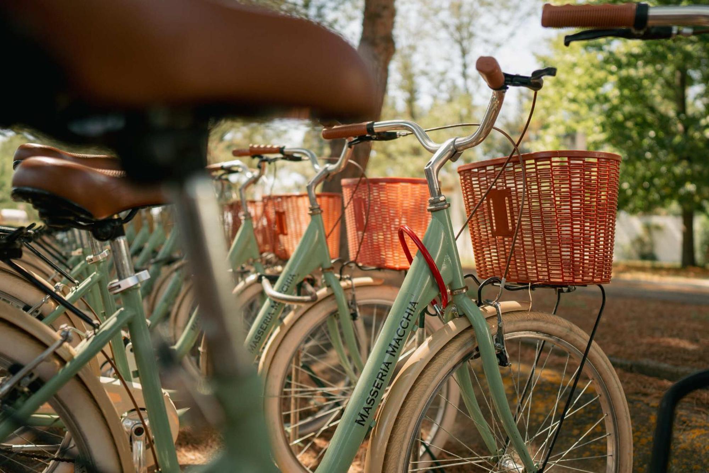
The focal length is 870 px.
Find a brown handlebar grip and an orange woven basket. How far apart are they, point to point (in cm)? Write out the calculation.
Brown handlebar grip: at (346, 131), depth ≈ 185.1 cm
Orange woven basket: at (546, 217), depth ≈ 179.0 cm
Difference in the image plane ≈ 45.2 cm
Depth difference = 185.1 − 179.0 = 6.1 cm
Straight-line distance = √(difference in the image plane² + depth difference²) = √(45.2² + 6.1²) = 45.6 cm
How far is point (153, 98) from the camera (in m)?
1.082
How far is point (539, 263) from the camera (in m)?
1.804
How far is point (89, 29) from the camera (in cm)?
104.5
